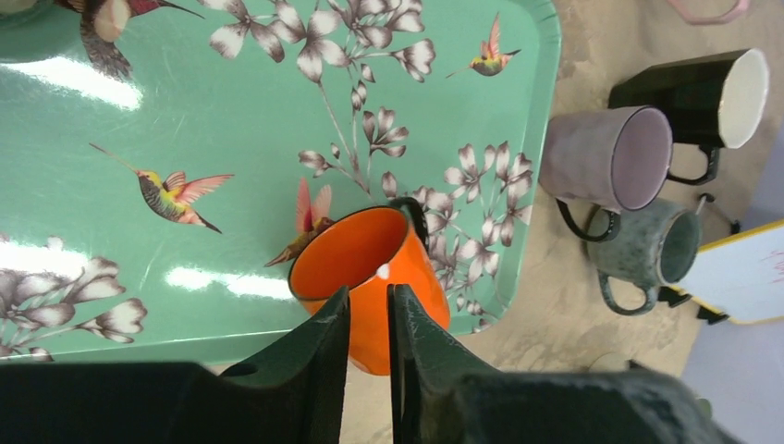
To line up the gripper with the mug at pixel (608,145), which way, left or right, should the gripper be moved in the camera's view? right
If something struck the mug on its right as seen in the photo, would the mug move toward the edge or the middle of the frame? the middle
